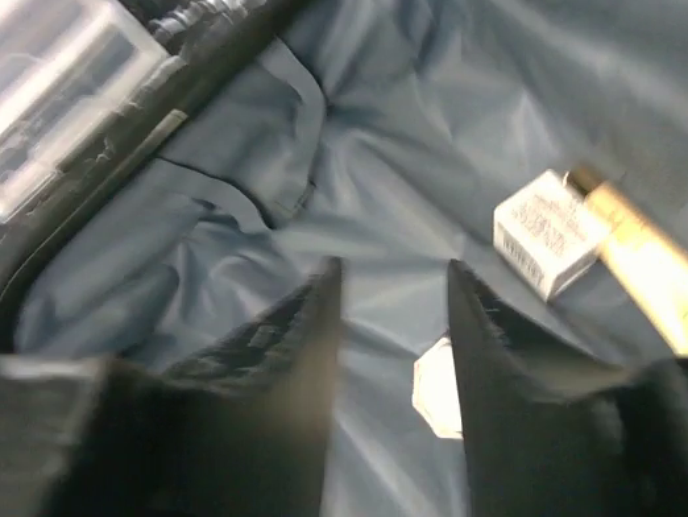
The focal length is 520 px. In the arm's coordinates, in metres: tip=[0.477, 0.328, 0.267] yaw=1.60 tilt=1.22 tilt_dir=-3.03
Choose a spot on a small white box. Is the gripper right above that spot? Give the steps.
Small white box: at (548, 234)
Going straight down, the gripper lands at: (473, 341)
Error right in the picture ≈ 0.055 m
Error up in the picture ≈ 0.057 m
Picture right, in the arm's axes = (cos(yaw), sin(yaw)) = (cos(1.60), sin(1.60)) = (-0.029, 1.000)
Picture up, in the arm's axes = (-sin(yaw), cos(yaw)) = (-1.000, -0.029)
Move = error right × picture right + error up × picture up = 0.055 × (-0.029, 1.000) + 0.057 × (-1.000, -0.029) = (-0.059, 0.053) m
Goal = tip + move = (0.477, 0.328) + (-0.059, 0.053) = (0.418, 0.381) m
Distance to move = √((-0.059)² + 0.053²) = 0.079 m
Lined up (within 0.02 m)? 0.079 ≥ 0.02, so no
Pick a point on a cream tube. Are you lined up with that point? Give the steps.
Cream tube: at (686, 302)
Going straight down, the gripper lands at: (473, 341)
Error right in the picture ≈ 0.139 m
Error up in the picture ≈ 0.020 m
Picture right, in the arm's axes = (cos(yaw), sin(yaw)) = (cos(1.60), sin(1.60)) = (-0.029, 1.000)
Picture up, in the arm's axes = (-sin(yaw), cos(yaw)) = (-1.000, -0.029)
Move = error right × picture right + error up × picture up = 0.139 × (-0.029, 1.000) + 0.020 × (-1.000, -0.029) = (-0.024, 0.138) m
Goal = tip + move = (0.477, 0.328) + (-0.024, 0.138) = (0.453, 0.466) m
Distance to move = √((-0.024)² + 0.138²) = 0.140 m
Lined up (within 0.02 m)? 0.140 ≥ 0.02, so no
